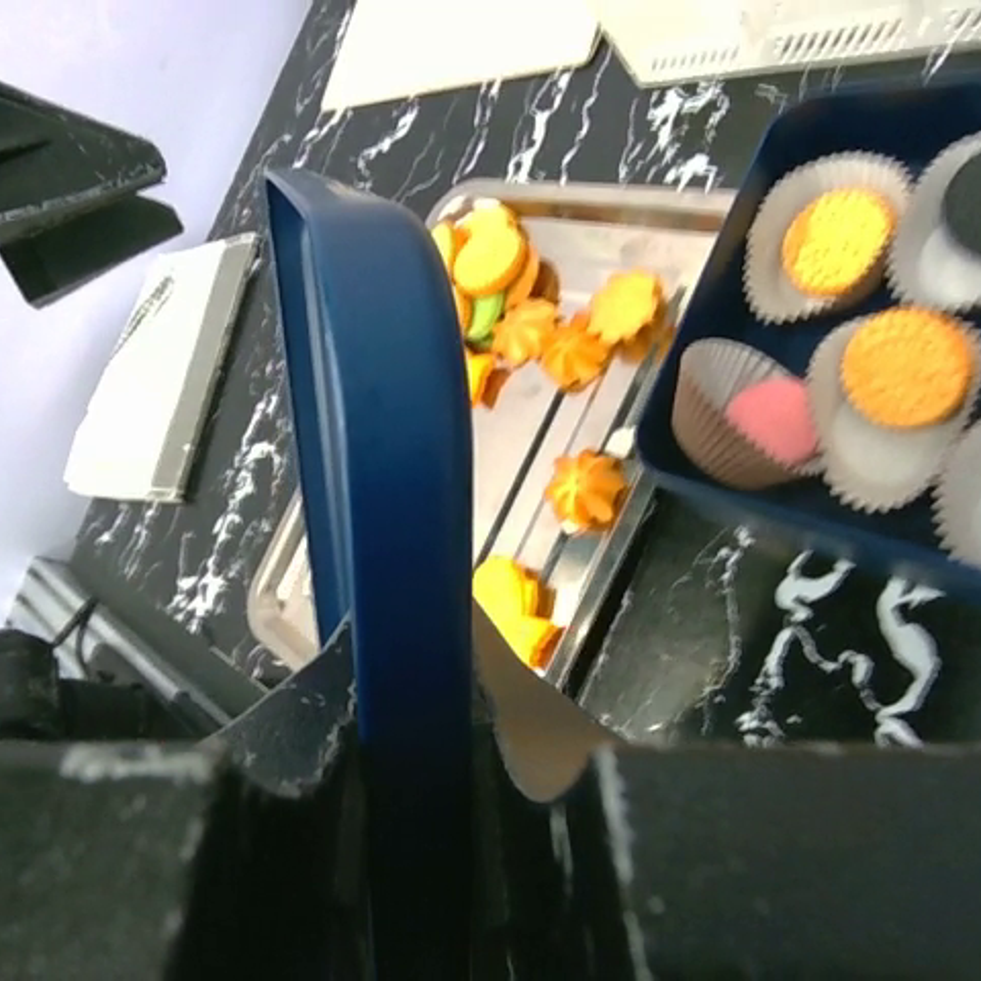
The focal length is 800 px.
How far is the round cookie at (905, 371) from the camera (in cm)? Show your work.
Real size ≈ 4.6 cm
Edge pixels: (895, 425), (918, 309)
Size in the image = √((918 - 895)² + (425 - 309)²) = 118 px
Depth = focal length × real size / size in the image = 800 × 4.6 / 118 = 31.2 cm
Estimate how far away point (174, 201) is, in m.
0.828
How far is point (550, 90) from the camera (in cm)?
53.9
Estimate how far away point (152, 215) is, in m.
0.365
